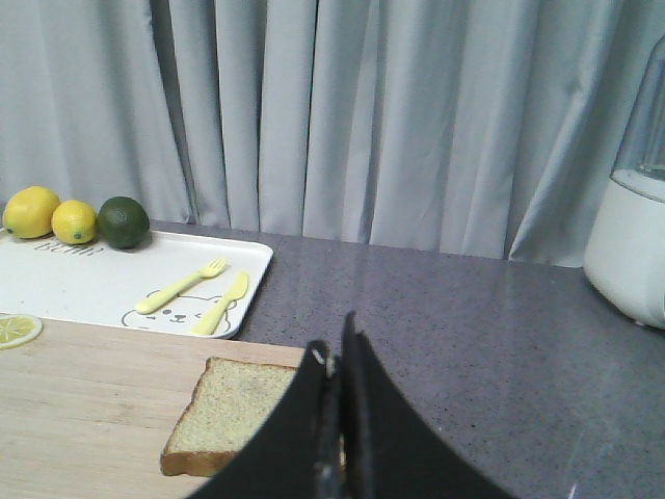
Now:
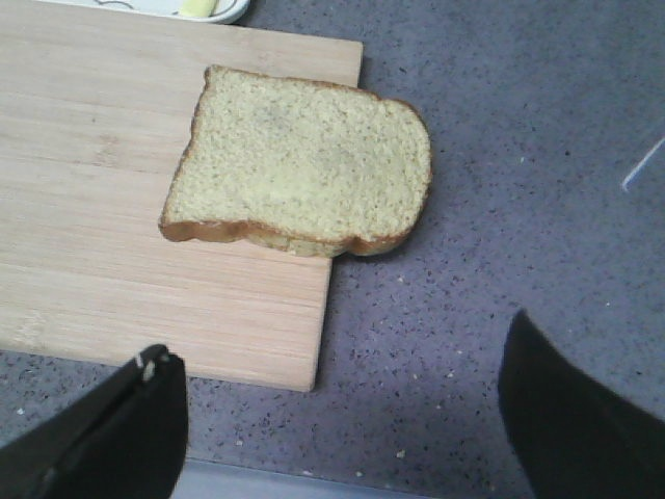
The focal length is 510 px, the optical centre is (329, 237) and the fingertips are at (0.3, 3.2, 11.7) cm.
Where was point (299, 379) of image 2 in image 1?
out of view
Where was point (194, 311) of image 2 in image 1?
out of view
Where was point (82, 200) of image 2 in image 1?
[98, 446]
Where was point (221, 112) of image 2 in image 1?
[216, 384]
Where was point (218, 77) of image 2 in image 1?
[216, 363]
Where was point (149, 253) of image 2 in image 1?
[146, 484]
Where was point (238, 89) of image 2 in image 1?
[229, 371]
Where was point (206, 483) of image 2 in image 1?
out of view
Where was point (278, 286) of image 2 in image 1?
out of view
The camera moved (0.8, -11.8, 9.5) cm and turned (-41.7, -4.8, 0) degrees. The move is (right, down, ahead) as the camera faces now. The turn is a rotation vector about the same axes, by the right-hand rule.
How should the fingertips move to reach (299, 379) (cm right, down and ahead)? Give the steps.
Same point in image 1: out of view, so can't triangulate
Depth: about 25.2 cm
Right of the camera = (x - centre x) * depth / focal length = (299 - 329) * 25.2 / 510 = -1.5 cm
Down from the camera = (y - centre y) * depth / focal length = (379 - 237) * 25.2 / 510 = 7.0 cm
From the fingertips = (right, down, depth) - fingertips = (-1.5, 7.0, 25.2) - (0.3, 3.2, 11.7) = (-1.8, 3.8, 13.5) cm
Between the fingers? no
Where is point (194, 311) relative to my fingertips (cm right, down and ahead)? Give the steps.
Same point in image 1: out of view, so can't triangulate
Depth: about 26.6 cm
Right of the camera = (x - centre x) * depth / focal length = (194 - 329) * 26.6 / 510 = -7.0 cm
Down from the camera = (y - centre y) * depth / focal length = (311 - 237) * 26.6 / 510 = 3.9 cm
From the fingertips = (right, down, depth) - fingertips = (-7.0, 3.9, 26.6) - (0.3, 3.2, 11.7) = (-7.3, 0.7, 14.9) cm
Between the fingers? no
